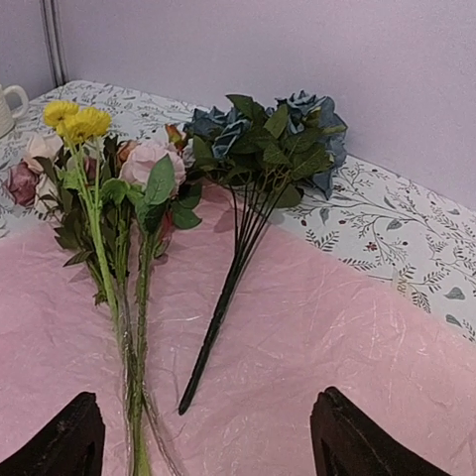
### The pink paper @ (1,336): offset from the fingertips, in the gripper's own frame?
left: 7.1 inches, then down: 4.1 inches, then forward: 5.2 inches

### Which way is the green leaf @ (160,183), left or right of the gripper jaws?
left

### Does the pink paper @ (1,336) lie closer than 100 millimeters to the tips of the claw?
no

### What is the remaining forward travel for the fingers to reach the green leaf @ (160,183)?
10.1 inches

